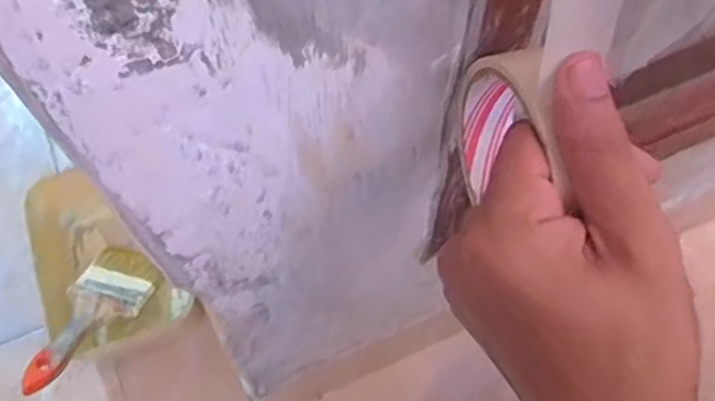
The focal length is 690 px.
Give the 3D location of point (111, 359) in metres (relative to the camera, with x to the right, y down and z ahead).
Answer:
(-0.253, 0.164, 0.702)

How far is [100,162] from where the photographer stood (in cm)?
24.5

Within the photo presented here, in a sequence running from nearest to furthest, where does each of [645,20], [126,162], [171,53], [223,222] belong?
[171,53] → [126,162] → [223,222] → [645,20]

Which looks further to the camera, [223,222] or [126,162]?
[223,222]

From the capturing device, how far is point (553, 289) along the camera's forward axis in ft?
0.717

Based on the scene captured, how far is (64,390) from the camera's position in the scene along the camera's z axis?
69.1 cm

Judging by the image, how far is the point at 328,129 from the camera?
29.5 cm

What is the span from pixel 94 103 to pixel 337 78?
91 mm

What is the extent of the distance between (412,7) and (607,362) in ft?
0.450

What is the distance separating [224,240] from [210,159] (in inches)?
2.91

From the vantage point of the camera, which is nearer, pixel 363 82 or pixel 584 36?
pixel 584 36

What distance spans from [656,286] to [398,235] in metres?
0.230

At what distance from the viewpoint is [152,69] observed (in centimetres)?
21.7

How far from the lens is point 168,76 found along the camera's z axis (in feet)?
0.731

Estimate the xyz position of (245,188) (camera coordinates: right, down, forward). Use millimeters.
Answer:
(-50, -5, 304)

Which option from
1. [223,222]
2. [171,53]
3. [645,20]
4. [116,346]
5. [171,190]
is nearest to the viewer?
[171,53]

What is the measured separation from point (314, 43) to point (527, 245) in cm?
10.1

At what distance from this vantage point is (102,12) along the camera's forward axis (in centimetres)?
19.0

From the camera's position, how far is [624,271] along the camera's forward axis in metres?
0.219

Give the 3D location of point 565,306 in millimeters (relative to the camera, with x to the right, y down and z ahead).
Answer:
(65, 33, 218)

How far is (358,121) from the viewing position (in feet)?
0.979

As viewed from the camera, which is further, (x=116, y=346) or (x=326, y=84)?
(x=116, y=346)
